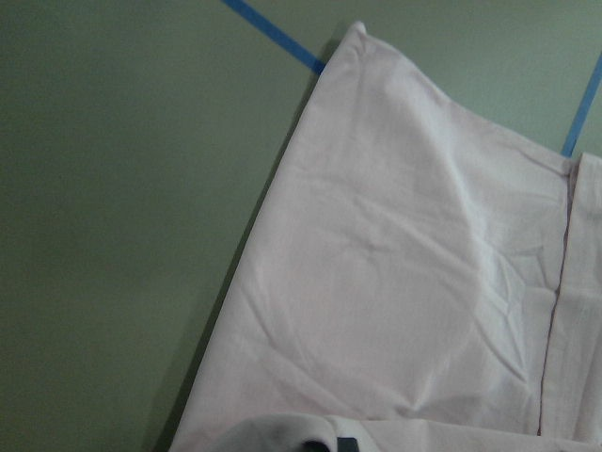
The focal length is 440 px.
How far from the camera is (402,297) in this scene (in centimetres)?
28.6

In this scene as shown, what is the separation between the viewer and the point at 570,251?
332 mm

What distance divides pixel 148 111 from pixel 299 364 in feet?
0.577

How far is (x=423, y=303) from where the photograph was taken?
0.950 ft

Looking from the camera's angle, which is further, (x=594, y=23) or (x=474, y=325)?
(x=594, y=23)

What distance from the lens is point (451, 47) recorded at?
332 mm

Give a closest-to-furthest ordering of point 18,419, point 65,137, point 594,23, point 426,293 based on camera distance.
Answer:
1. point 18,419
2. point 65,137
3. point 426,293
4. point 594,23

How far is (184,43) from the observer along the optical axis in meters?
0.274

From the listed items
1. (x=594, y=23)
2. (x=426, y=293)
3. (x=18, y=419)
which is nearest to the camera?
(x=18, y=419)

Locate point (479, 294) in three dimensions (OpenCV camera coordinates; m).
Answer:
(0.123, 0.045, 0.302)

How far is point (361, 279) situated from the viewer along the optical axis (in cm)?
28.1

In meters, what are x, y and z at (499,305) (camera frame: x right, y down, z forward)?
(0.139, 0.054, 0.306)

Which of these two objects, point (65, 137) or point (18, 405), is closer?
point (18, 405)

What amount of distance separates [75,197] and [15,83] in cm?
7.3

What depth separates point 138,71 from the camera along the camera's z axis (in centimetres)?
26.4

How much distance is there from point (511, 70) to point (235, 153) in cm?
23.4

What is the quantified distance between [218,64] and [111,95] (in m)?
0.068

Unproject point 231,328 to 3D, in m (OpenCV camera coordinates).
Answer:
(-0.040, 0.058, 0.254)

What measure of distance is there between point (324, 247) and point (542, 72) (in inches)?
9.48

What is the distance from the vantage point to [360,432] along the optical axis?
0.807 ft

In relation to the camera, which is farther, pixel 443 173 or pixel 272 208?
pixel 443 173

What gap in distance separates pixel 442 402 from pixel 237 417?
131mm

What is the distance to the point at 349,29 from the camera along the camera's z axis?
307mm
